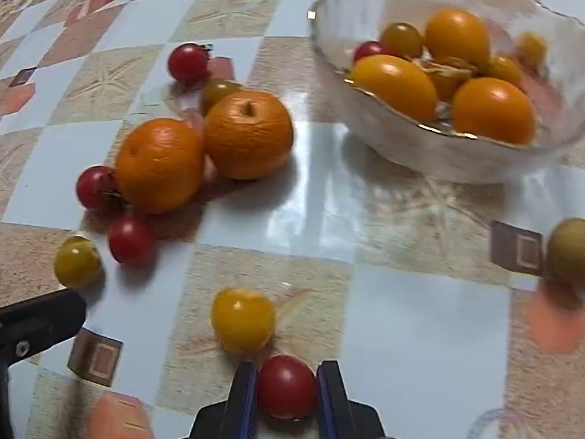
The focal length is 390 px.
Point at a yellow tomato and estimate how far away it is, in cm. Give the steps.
Location: (242, 319)
Edges: (238, 356), (246, 289)
Size in pixels = sqrt((246 - 238)^2 + (356 - 289)^2) = 67 px
True size ≈ 2.2 cm
Distance from the camera = focal length * true size / size in pixels = 390 * 2.2 / 67 = 12.8 cm
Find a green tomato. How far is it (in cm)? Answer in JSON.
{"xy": [574, 249], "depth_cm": 11.1}
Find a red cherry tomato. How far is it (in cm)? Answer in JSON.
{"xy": [287, 385], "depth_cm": 11.4}
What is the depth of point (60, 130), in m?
0.191
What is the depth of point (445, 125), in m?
0.145
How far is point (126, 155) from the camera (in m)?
0.136
